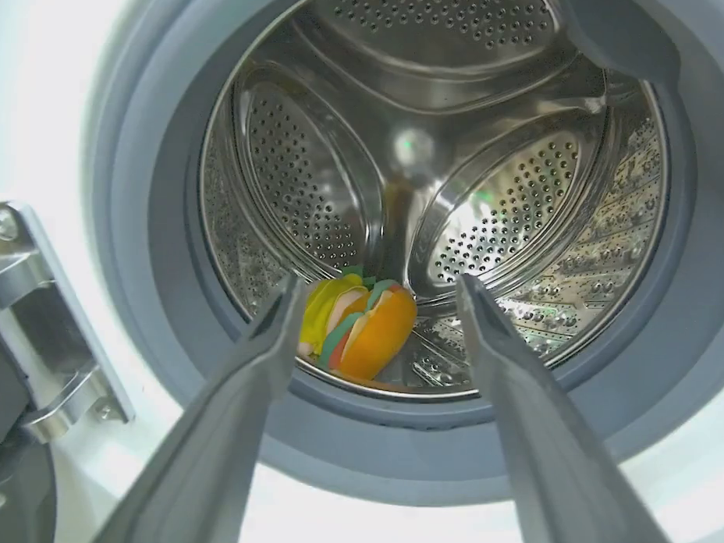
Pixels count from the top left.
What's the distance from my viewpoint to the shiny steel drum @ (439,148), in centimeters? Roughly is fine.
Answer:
approximately 53 centimeters
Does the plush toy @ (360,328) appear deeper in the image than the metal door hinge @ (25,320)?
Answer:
yep
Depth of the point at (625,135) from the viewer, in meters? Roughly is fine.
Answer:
approximately 0.45 meters
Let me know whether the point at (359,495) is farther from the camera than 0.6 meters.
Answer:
nope
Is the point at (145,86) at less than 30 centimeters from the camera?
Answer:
yep
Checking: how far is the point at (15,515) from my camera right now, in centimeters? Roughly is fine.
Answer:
approximately 20 centimeters
